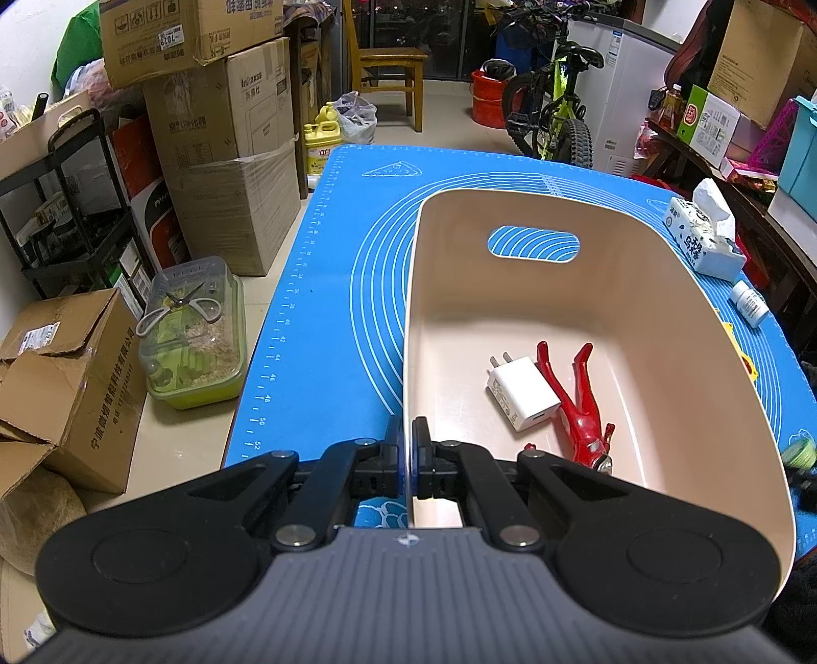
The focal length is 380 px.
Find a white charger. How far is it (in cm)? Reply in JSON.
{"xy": [517, 386], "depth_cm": 26.6}
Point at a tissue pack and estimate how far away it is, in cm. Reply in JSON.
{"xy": [713, 254], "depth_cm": 40.0}
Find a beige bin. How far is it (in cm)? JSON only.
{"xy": [693, 436], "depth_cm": 20.5}
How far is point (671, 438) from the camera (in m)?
0.228
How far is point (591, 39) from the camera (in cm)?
113.2
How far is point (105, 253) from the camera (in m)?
0.649
